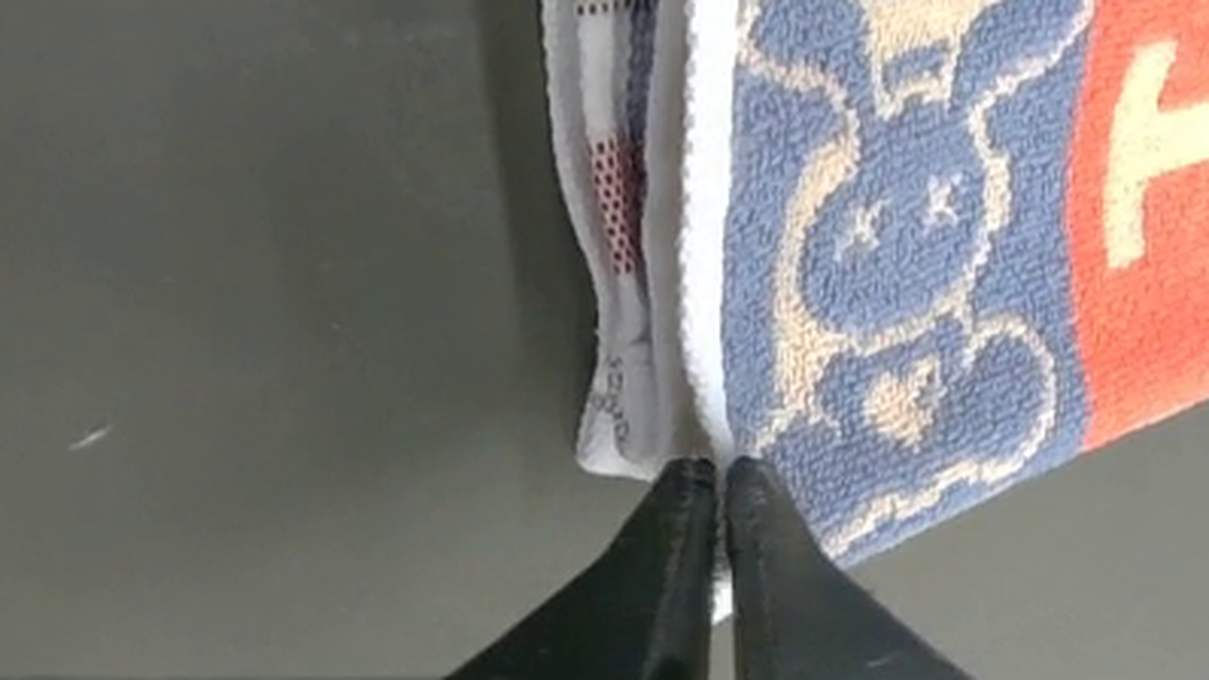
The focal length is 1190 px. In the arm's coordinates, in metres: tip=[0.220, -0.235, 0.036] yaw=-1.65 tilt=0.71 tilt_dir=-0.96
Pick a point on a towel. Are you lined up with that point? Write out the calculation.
Towel: at (1082, 13)
Spot straight below the gripper: (623, 409)
Offset right in the picture ~ 0.065 m
Offset up in the picture ~ 0.050 m
Picture right, in the arm's axes = (cos(yaw), sin(yaw)) = (cos(-1.65), sin(-1.65)) = (-0.079, -0.997)
Picture up, in the arm's axes = (-sin(yaw), cos(yaw)) = (0.997, -0.079)
Move = offset right * picture right + offset up * picture up = 0.065 * (-0.079, -0.997) + 0.050 * (0.997, -0.079) = (0.045, -0.069) m
New position = tip + move = (0.220, -0.235) + (0.045, -0.069) = (0.265, -0.304) m
Length of the move = sqrt(0.045**2 + (-0.069)**2) = 0.082 m
Lined up (within 0.02 m)? 0.082 >= 0.02, so no
